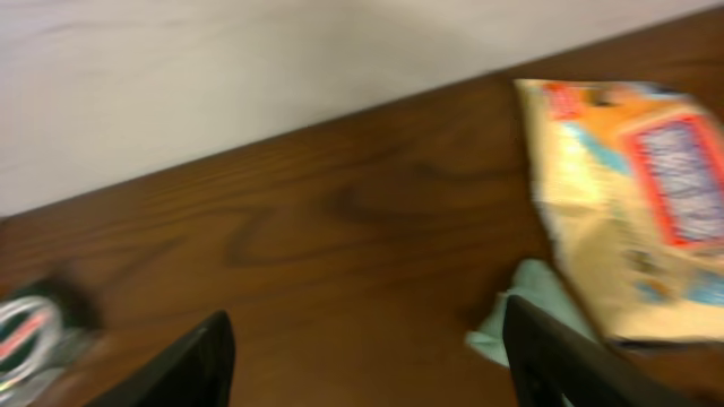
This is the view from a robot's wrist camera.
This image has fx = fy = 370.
* **TCP lateral offset to the packet located at [627, 147]:** right by 211 mm
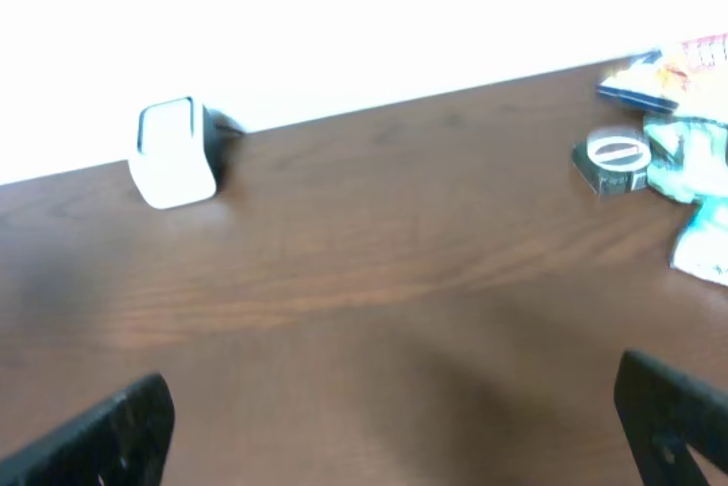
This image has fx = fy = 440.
* **TCP lateral offset to the teal packet located at [721, 251]:** right by 255 mm
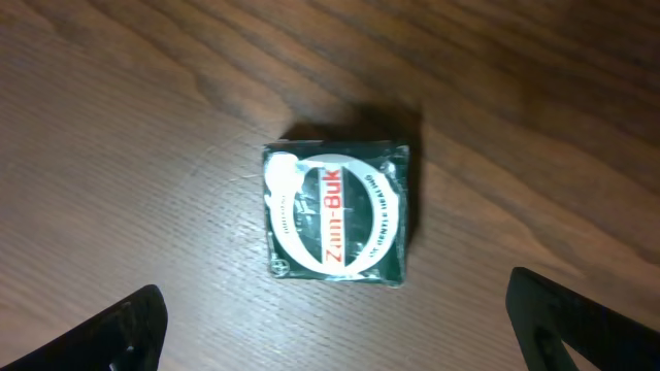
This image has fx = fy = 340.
* **TCP lateral offset to the teal packet located at [335, 183]:** right by 3 mm
